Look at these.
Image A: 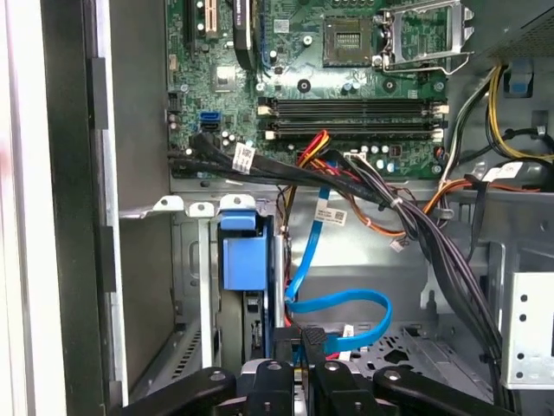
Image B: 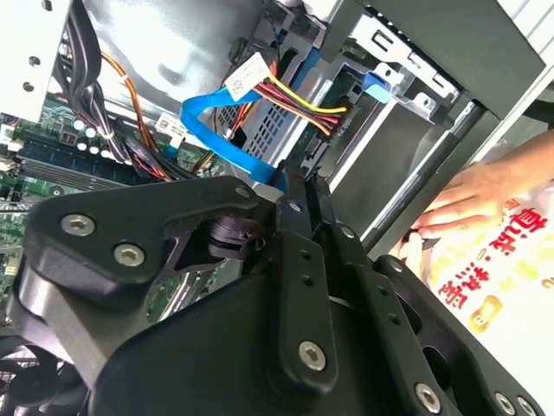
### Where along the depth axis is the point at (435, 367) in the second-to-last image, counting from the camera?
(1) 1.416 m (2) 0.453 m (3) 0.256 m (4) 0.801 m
(3) 0.256 m

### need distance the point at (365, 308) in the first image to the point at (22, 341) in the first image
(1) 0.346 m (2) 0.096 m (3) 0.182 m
(1) 0.346 m

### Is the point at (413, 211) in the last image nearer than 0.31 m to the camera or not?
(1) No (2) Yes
(2) Yes

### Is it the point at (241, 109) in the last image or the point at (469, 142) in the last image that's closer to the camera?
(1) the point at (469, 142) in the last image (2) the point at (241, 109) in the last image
(1) the point at (469, 142) in the last image

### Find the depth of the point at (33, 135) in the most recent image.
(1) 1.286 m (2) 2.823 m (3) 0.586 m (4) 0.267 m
(4) 0.267 m

